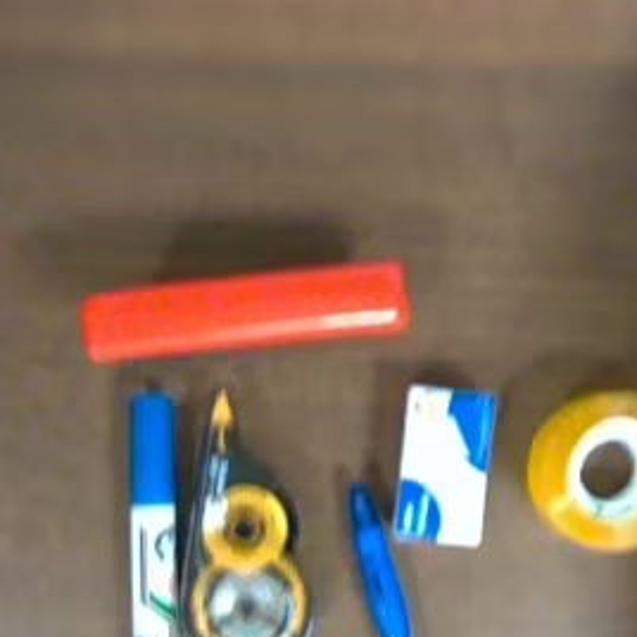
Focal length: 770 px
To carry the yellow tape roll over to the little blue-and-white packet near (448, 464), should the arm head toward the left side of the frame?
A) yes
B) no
A)
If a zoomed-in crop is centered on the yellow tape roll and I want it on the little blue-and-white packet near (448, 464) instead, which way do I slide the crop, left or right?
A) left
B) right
A)
